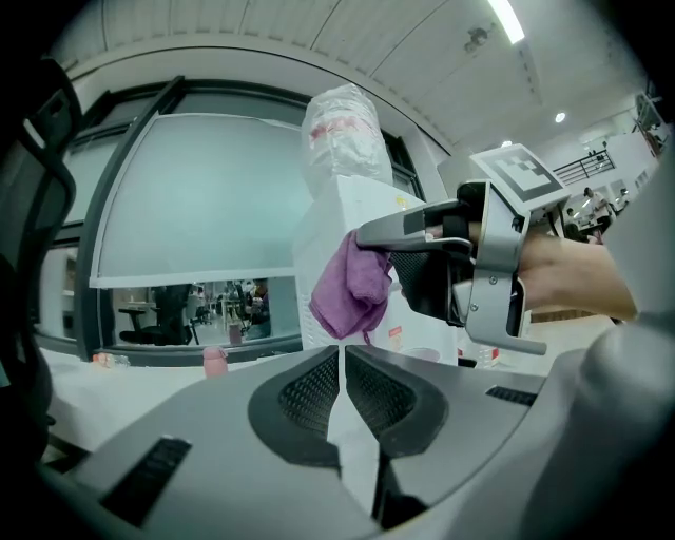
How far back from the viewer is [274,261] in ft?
2.615

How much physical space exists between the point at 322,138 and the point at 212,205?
702mm

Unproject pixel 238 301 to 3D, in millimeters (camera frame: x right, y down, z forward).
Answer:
(-519, 167, 734)

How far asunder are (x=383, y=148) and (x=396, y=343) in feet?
1.590

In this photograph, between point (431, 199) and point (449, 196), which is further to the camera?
point (431, 199)

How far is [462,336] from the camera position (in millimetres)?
734

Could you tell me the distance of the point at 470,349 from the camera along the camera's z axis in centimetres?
65.3

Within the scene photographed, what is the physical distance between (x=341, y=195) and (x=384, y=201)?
0.265 feet

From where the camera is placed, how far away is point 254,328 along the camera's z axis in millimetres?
755

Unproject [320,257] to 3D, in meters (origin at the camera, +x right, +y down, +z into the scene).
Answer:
(-0.034, -0.019, 0.278)

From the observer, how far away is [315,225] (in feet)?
0.932

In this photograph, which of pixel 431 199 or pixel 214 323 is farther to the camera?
pixel 431 199

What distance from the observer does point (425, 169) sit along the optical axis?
1492mm

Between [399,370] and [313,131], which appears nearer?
[399,370]

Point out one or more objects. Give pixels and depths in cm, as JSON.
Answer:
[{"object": "dispenser", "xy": [348, 206], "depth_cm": 21.5}]

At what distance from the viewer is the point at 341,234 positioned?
0.709 feet

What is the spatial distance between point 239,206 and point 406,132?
88.07 inches

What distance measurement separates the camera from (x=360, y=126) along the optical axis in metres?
0.334
